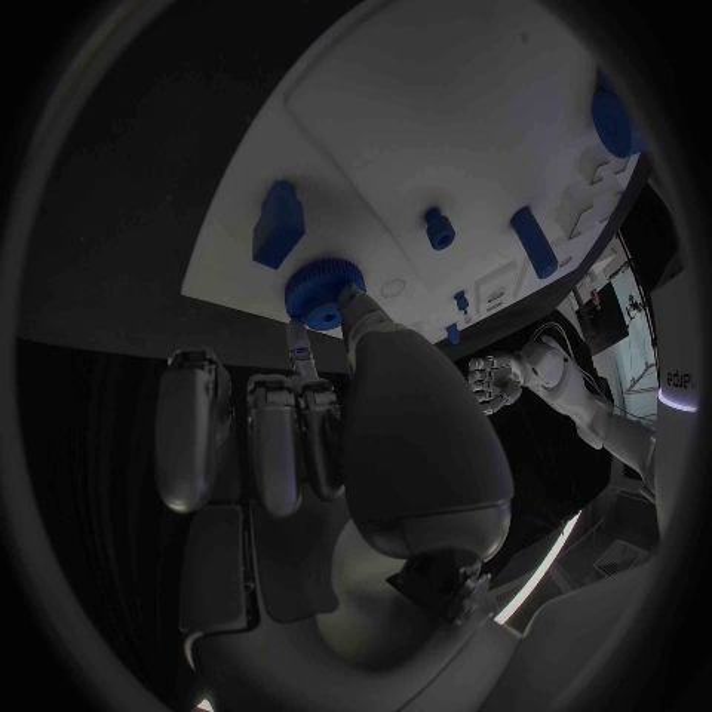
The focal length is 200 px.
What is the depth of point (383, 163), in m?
0.07
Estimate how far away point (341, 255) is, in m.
0.13
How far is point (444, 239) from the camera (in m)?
0.09
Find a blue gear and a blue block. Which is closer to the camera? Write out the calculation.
Blue gear: at (312, 289), depth ≈ 13.1 cm
Blue block: at (278, 230), depth ≈ 6.8 cm
Comparison: 6.8 < 13.1
Answer: blue block
